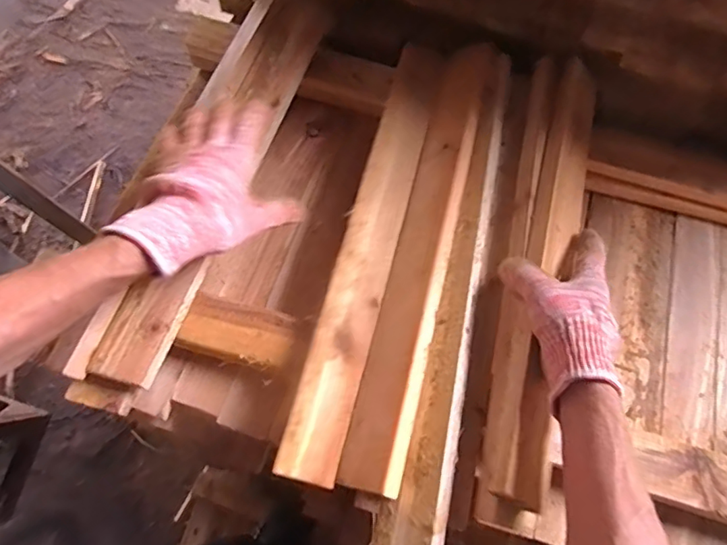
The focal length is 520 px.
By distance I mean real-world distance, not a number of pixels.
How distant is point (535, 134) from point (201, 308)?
393 millimetres

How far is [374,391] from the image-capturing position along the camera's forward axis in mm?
456

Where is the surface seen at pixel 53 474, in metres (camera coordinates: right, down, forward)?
(-1.197, 0.780, 2.003)

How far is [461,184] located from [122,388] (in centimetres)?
37.1

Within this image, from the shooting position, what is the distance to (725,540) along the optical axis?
471 mm

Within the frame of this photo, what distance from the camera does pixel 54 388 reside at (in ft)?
6.911

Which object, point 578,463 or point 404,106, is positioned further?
point 404,106

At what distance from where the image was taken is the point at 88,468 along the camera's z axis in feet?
6.671

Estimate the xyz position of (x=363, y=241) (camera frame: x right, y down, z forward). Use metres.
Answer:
(0.000, -0.031, 0.516)

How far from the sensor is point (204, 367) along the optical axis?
52.8 cm

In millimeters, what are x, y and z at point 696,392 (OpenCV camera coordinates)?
(341, 122, 530)

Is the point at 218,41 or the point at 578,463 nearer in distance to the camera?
the point at 578,463

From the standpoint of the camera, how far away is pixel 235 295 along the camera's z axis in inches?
21.92

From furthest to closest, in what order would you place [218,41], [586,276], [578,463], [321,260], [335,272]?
[218,41], [321,260], [335,272], [586,276], [578,463]

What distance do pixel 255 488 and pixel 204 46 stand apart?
3.303 feet

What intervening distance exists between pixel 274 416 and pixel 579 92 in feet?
1.594

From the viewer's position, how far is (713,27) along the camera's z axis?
552 millimetres

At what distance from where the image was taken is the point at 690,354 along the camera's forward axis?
0.544 m

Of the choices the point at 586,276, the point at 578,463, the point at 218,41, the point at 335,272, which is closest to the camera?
the point at 578,463

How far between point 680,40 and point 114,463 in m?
2.220

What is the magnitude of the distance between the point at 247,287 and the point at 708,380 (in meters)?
0.491

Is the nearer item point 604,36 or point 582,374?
point 582,374

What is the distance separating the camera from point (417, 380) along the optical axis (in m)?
0.442
